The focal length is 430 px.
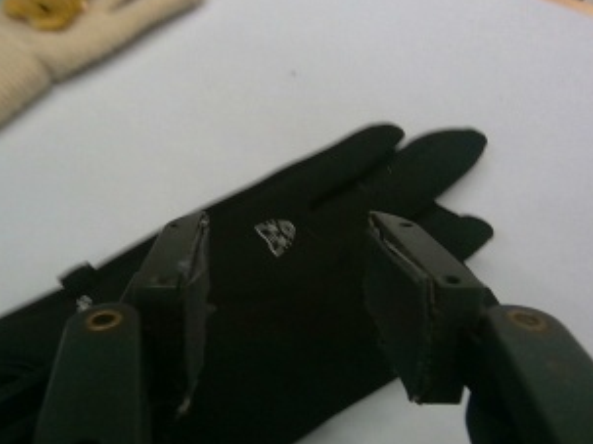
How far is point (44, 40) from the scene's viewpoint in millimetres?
217

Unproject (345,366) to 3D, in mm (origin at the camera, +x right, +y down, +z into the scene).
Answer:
(17, 52, 156)

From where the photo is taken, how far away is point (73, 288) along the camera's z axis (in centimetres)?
17.1

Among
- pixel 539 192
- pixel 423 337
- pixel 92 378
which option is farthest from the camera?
pixel 539 192

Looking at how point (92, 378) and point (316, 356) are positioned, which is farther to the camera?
point (316, 356)

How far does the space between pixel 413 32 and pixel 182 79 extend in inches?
5.21

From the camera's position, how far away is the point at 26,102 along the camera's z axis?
0.213 metres

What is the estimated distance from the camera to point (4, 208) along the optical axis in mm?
189

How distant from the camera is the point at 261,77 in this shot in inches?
9.02

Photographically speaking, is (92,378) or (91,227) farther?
(91,227)

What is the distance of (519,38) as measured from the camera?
0.246m

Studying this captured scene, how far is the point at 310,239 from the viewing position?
0.597ft

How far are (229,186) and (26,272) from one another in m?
0.098

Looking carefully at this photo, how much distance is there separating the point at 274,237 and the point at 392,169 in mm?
63

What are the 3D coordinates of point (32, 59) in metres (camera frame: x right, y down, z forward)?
(-0.140, -0.086, 0.211)

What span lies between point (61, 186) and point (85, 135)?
31 mm

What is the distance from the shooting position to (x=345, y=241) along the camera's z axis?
0.600 feet

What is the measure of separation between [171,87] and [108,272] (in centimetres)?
10.8

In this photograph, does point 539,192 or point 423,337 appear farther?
point 539,192

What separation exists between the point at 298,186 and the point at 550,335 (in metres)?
0.135

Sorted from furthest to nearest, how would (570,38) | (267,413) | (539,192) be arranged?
(570,38)
(539,192)
(267,413)

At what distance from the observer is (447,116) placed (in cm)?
21.9

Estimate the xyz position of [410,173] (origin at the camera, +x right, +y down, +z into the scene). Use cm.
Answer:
(5.1, -2.2, 19.8)
